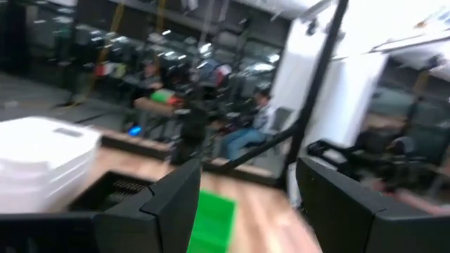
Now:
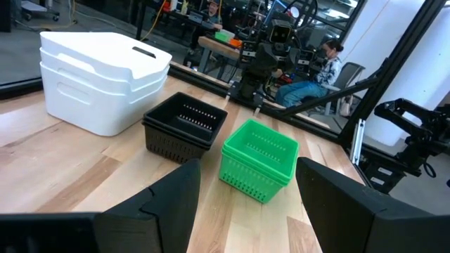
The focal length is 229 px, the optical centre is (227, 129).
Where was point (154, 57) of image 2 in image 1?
[81, 135]
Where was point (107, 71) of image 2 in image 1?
[18, 168]
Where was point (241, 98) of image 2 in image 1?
[181, 160]
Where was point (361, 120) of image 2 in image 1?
[290, 165]
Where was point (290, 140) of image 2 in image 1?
[226, 202]
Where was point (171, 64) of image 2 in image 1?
[104, 136]
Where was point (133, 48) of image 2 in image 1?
[55, 130]
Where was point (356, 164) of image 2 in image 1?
[295, 207]
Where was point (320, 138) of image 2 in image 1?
[262, 186]
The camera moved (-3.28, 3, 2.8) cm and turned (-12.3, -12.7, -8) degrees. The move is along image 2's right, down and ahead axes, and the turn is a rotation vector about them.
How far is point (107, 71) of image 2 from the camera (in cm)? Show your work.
Match in image 1: (18, 168)
Lens distortion: small
With the camera's turn undone = (18, 168) rotated by (12.3, 12.7, 8) degrees = (97, 95)
Disparity in y = 95 - 71 = 24 px
Pixels from centre = 95 - 129 = -34 px
Depth = (focal length * move down - pixels from centre * move ahead) / disparity = (229 * 3 - (-34) * 2.8) / 24 = (687 - (-95.2)) / 24 = 782.2 / 24 = 32.6 cm
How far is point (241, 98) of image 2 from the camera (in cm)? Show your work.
Match in image 1: (181, 160)
Lens distortion: small
With the camera's turn undone = (181, 160) rotated by (12.3, 12.7, 8) degrees = (232, 107)
Disparity in x = 232 - 241 = -9 px, too small to triangulate
Estimated depth ≈ 77.5 cm
